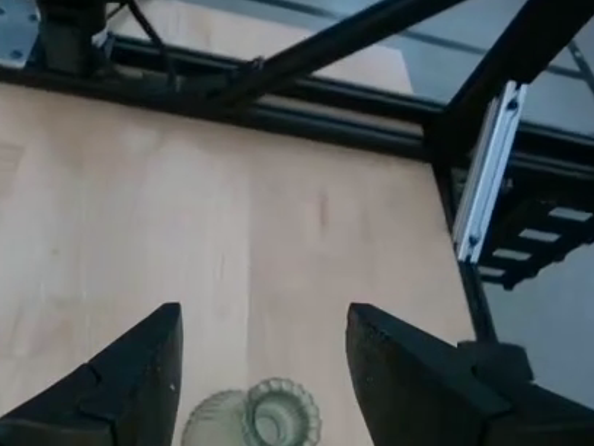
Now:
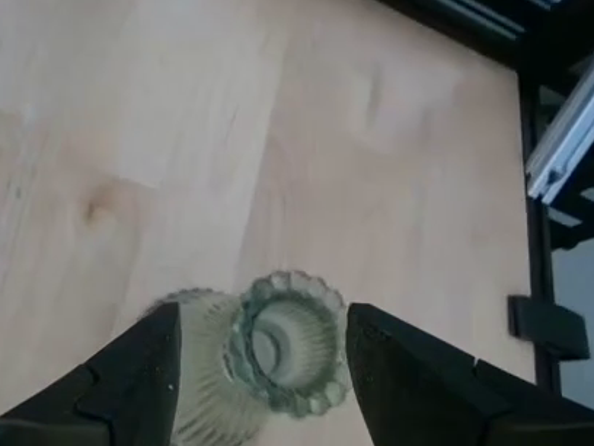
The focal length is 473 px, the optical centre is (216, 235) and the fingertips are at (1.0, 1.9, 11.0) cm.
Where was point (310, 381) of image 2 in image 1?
[296, 442]
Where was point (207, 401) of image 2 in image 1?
out of view
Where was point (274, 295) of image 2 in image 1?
[271, 392]
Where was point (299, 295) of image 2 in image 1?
[286, 393]
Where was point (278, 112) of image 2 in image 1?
[254, 248]
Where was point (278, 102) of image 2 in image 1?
[252, 240]
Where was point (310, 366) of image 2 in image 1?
[296, 433]
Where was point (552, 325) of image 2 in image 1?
[500, 360]
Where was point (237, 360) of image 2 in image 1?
[248, 440]
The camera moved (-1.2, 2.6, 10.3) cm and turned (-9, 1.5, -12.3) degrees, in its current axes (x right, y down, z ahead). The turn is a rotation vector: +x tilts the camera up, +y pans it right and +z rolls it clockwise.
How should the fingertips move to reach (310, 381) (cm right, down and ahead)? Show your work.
In image 1: (296, 442)
Lens distortion: small
With the camera's turn undone = (296, 442) rotated by (9, -1.5, 12.3) degrees = (244, 369)
Parallax in x = 244 - 310 = -66 px
Pixels from centre = 244 - 216 = 28 px
Depth = (focal length × move right - pixels from centre × move ahead) / parallax = (473 × (-1.2) - 28 × 10.3) / (-66) = (-567.6 - 288.4) / (-66) = -856 / (-66) = 13.0 cm
Right of the camera = (x - centre x) × depth / focal length = (310 - 216) × 13.0 / 473 = 2.6 cm
Down from the camera = (y - centre y) × depth / focal length = (381 - 235) × 13.0 / 473 = 4.0 cm
Offset = (right, down, depth) - fingertips = (2.6, 4.0, 13.0) - (1.0, 1.9, 11.0) = (1.6, 2.1, 2.0) cm
Between the fingers? no
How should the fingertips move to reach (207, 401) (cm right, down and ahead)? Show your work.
In image 1: out of view, so can't triangulate
Depth by eye ≈ 19.6 cm
Right of the camera = (x - centre x) × depth / focal length = (207 - 216) × 19.6 / 473 = -0.4 cm
Down from the camera = (y - centre y) × depth / focal length = (401 - 235) × 19.6 / 473 = 6.9 cm
Offset = (right, down, depth) - fingertips = (-0.4, 6.9, 19.6) - (1.0, 1.9, 11.0) = (-1.4, 5.0, 8.6) cm
Between the fingers? no
